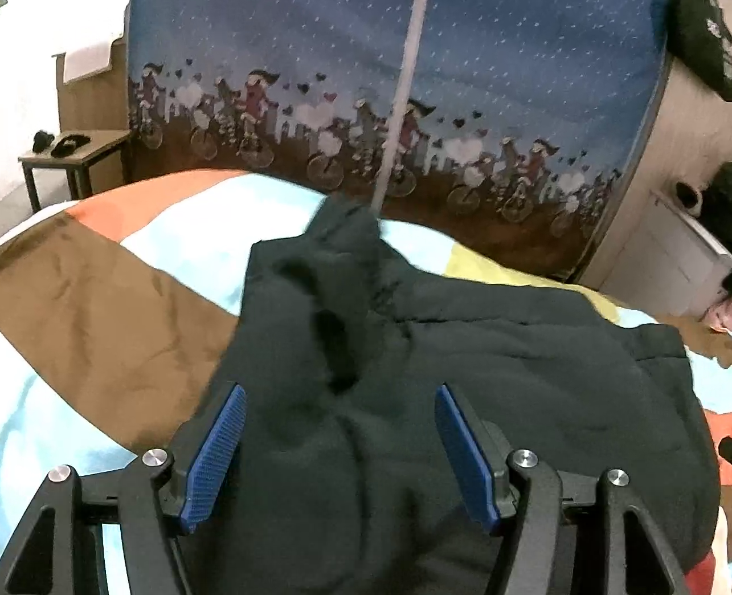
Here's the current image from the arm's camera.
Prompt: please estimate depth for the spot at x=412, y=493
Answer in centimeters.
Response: Maybe 13.6 centimeters.

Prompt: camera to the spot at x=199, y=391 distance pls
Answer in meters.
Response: Roughly 0.245 meters.

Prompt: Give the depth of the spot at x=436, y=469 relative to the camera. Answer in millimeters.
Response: 144 millimeters from the camera.

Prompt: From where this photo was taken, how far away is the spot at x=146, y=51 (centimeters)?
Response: I'd say 64.1 centimeters.

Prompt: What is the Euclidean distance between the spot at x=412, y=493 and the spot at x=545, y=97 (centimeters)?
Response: Roughly 92.5 centimeters in a straight line.

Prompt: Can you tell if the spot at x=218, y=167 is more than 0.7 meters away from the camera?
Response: Yes

